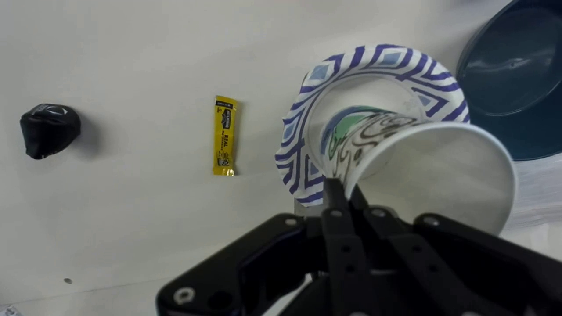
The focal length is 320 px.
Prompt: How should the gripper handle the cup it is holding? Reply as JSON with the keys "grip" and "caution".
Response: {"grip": "Hold the wall near the rim firmly but without squeezing hard", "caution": "Move slowly and set it down gently so it doesn't chip or knock nearby items"}

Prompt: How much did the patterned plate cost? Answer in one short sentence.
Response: The photo can't tell me what the plate cost.

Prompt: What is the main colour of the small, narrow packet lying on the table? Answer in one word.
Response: Yellow

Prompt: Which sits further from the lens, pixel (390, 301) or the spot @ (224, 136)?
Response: The spot @ (224, 136).

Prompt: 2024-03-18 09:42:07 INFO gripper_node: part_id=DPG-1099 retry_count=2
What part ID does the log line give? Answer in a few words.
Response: The part ID is DPG-1099.

